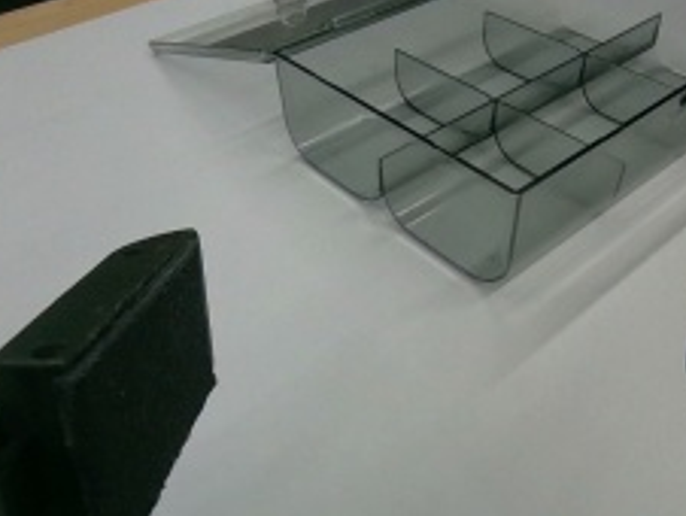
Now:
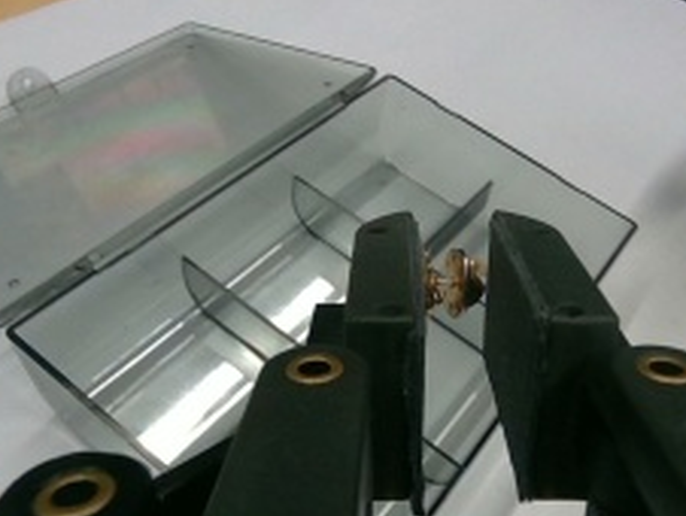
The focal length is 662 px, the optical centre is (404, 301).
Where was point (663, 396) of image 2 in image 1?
on the gripper
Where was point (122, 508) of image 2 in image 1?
on the gripper
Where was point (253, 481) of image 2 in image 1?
on the gripper
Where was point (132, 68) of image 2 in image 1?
out of view
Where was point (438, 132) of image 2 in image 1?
out of view
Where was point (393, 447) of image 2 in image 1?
on the gripper
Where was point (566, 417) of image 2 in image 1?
on the gripper
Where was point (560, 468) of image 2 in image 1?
on the gripper
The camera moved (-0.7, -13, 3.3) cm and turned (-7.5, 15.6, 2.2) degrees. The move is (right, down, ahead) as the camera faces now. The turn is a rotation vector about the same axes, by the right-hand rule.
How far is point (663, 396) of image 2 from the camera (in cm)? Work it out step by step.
Match in image 1: it moves with the camera, so can't triangulate
Estimated depth: about 7.1 cm
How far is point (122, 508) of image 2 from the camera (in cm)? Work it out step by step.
Match in image 1: it moves with the camera, so can't triangulate
Estimated depth: about 5.9 cm
